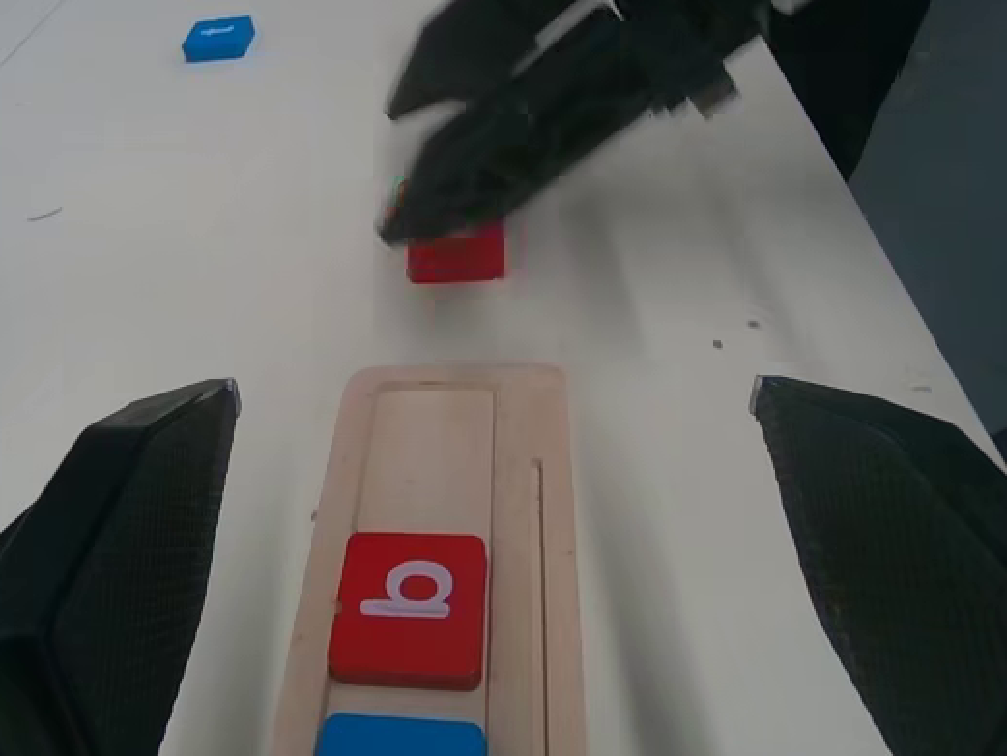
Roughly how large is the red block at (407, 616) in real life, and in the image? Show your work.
Actual span ~ 3.2 cm
Endpoints: (404, 685), (412, 534)
Apparent span = sqrt((412 - 404)**2 + (685 - 534)**2) = 151 px
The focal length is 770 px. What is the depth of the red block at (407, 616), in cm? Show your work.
Depth = focal length * actual span / apparent span = 770 * 3.2 / 151 = 16.3 cm
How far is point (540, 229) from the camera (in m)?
0.269
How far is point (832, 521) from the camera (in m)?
0.086
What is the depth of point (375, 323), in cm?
24.2
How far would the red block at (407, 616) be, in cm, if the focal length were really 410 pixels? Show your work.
Depth = focal length * actual span / apparent span = 410 * 3.2 / 151 = 8.7 cm
